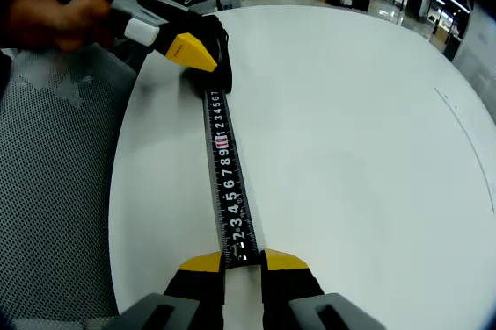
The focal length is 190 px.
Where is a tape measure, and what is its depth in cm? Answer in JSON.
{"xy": [240, 250], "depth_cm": 11.1}
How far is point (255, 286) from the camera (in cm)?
11.4
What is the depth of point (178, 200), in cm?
15.1
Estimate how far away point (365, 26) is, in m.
0.342
